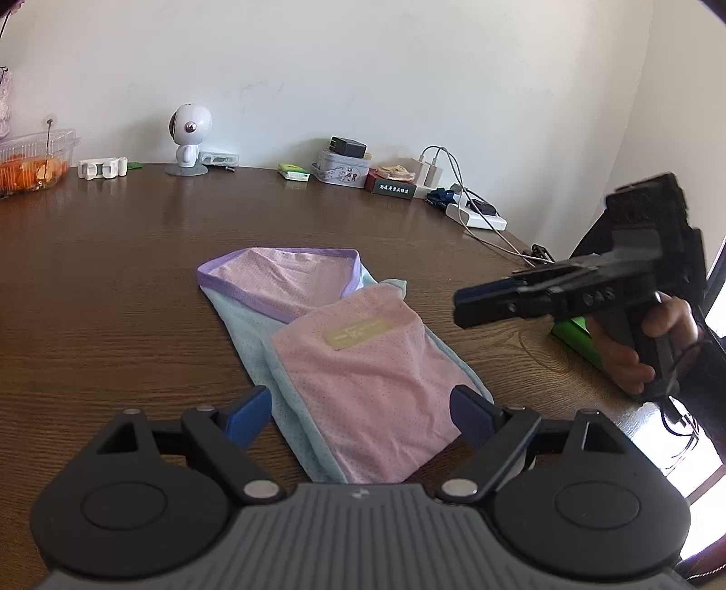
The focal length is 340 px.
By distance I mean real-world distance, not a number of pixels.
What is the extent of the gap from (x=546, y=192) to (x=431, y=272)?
88.9 centimetres

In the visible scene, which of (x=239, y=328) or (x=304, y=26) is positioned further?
(x=304, y=26)

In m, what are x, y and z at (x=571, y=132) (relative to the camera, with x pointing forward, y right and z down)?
(0.906, 0.731, -0.605)

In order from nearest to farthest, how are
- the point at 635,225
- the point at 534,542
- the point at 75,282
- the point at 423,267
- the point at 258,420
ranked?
the point at 534,542
the point at 258,420
the point at 635,225
the point at 75,282
the point at 423,267

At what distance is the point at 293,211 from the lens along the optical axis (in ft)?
1.609

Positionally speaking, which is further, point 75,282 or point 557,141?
point 557,141

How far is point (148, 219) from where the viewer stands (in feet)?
1.181

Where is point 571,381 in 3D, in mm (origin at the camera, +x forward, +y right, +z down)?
(314, 228, 84)

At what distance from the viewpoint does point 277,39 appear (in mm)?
519

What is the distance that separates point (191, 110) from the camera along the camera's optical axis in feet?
1.556

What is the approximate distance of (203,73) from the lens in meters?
0.508

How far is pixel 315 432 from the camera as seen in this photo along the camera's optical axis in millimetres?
178

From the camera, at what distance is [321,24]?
52.5 centimetres

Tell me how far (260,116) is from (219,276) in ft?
1.679

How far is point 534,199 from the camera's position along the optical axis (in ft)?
3.357

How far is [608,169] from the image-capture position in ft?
3.524

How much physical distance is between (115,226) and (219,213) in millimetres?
146

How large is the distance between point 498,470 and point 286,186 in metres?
0.615

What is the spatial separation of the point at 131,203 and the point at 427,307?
42.8 centimetres

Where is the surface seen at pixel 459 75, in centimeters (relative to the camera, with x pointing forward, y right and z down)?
(69.0, 24.5, -58.4)

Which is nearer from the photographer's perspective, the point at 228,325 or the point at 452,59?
the point at 228,325

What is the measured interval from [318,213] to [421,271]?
0.193m

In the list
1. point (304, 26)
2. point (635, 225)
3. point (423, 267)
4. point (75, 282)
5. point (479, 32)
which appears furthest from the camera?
point (479, 32)
